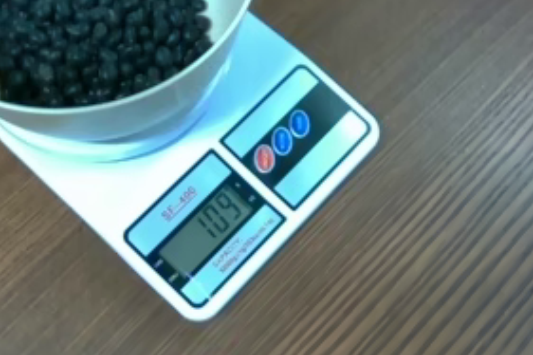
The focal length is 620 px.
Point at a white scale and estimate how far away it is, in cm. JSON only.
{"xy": [194, 192], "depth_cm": 32.5}
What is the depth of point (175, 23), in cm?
31.7
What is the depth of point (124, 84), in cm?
30.9
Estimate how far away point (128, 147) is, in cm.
31.0
